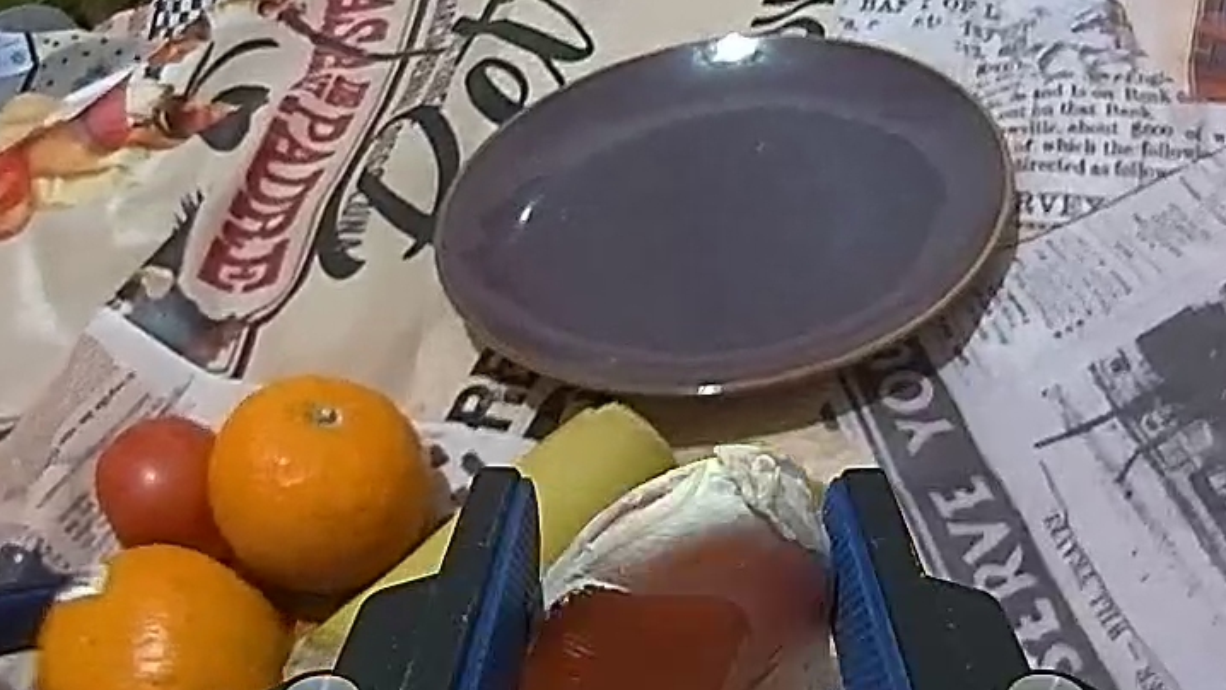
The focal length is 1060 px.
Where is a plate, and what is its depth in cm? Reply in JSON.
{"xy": [723, 228], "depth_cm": 36.0}
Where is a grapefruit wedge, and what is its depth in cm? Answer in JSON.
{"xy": [685, 637], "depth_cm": 10.4}
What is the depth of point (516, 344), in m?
0.313
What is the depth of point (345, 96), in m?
0.501
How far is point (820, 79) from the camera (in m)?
0.403
